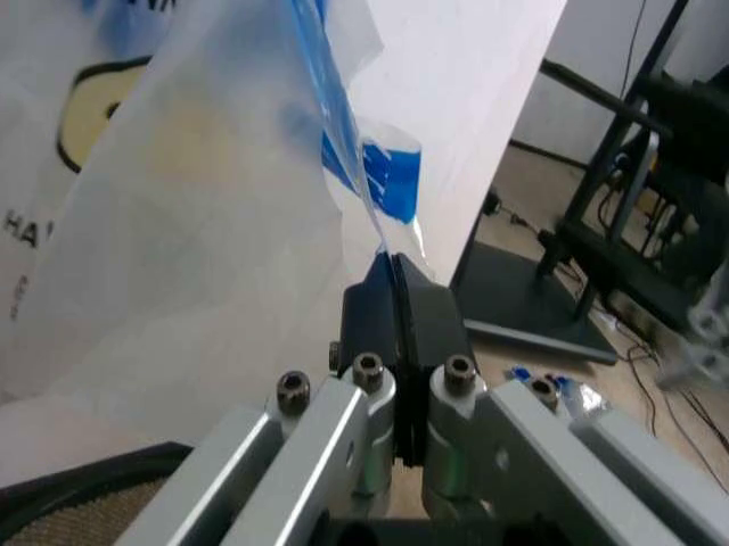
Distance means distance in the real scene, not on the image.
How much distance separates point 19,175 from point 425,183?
1.482 feet

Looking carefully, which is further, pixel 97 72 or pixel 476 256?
pixel 476 256

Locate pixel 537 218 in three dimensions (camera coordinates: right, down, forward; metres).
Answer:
(1.067, -0.260, 2.227)

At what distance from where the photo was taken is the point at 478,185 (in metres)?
0.63

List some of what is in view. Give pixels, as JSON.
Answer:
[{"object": "bag", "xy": [205, 226]}]

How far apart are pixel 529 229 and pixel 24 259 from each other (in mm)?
2140

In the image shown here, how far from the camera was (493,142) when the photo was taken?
59.3cm

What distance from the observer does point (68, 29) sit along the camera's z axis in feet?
0.83

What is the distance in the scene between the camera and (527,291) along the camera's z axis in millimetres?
1318

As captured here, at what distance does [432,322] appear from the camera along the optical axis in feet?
0.36

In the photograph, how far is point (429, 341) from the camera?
0.10m

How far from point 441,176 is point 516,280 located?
909 mm

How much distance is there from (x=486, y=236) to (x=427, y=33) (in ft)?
4.65

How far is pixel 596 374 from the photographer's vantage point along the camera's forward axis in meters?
1.24

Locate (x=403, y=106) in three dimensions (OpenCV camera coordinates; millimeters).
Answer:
(55, -163, 470)

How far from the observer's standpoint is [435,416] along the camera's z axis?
0.09 metres

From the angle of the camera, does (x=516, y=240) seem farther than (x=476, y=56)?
Yes

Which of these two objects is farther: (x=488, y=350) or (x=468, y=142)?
(x=488, y=350)
